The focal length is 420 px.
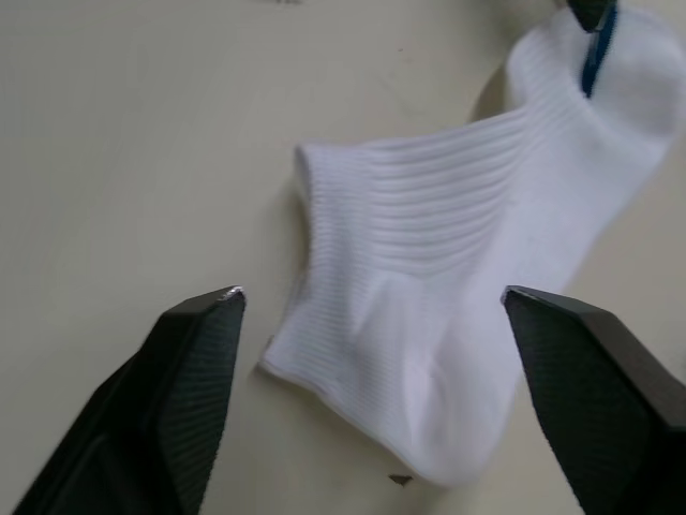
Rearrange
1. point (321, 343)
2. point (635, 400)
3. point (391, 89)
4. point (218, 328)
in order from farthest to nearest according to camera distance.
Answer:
1. point (391, 89)
2. point (321, 343)
3. point (218, 328)
4. point (635, 400)

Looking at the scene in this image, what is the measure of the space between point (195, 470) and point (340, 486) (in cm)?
4.5

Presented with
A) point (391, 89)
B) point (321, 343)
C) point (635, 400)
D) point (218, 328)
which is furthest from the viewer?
point (391, 89)

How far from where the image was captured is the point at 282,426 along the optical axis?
0.10m

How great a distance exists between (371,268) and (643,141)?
151 mm

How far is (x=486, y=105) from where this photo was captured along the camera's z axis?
0.521 ft

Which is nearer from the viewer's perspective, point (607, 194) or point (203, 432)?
point (203, 432)

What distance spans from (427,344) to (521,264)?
0.160 feet

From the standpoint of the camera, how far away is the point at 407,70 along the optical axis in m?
0.15

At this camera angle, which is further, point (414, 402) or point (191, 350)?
point (414, 402)

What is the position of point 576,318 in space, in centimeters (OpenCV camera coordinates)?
(4.1, 1.1, 7.3)

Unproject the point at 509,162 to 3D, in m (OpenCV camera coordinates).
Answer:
(0.057, -0.032, 0.142)

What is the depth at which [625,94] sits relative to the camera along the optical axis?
18.1cm

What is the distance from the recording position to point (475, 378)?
0.382ft

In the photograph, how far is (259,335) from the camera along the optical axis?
0.342 ft

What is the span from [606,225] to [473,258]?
2.97 inches

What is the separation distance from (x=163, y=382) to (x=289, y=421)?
47 mm

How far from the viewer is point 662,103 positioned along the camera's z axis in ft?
0.60

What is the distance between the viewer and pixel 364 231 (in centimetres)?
11.6

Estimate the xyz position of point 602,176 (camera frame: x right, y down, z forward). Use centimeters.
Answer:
(10.6, -3.2, 16.8)

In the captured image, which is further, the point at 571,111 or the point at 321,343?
the point at 571,111

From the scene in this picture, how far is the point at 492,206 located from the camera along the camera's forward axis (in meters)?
0.14

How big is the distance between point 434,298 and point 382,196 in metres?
0.03
